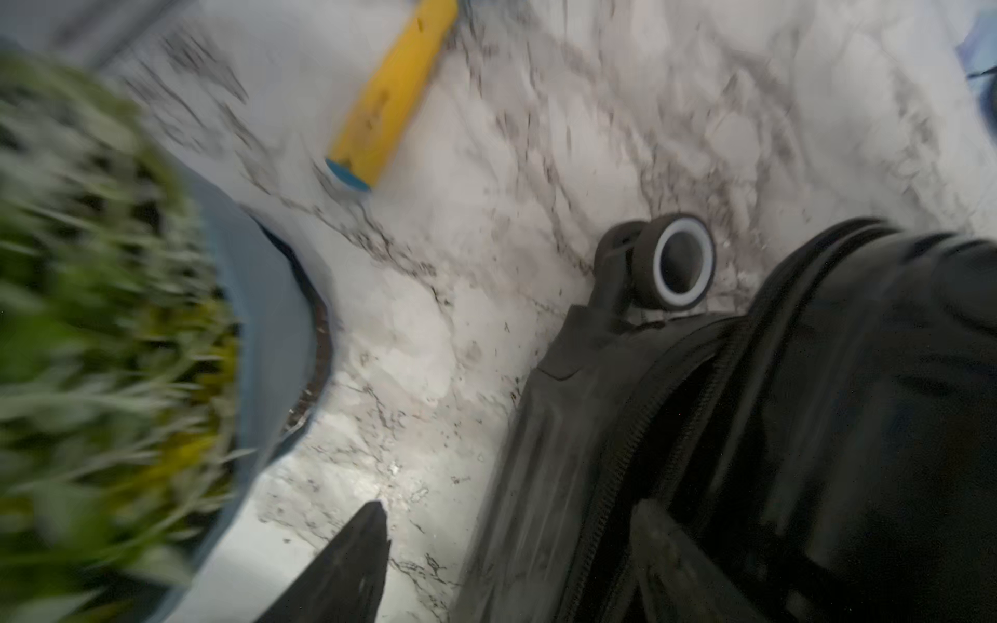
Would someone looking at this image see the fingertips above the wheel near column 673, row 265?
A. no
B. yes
A.
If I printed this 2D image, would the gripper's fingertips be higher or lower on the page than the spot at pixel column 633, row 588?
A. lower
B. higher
B.
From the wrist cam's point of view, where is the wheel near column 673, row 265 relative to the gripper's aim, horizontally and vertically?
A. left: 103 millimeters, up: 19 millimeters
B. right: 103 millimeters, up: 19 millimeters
B.
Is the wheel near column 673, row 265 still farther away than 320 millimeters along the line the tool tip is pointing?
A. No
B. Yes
A.
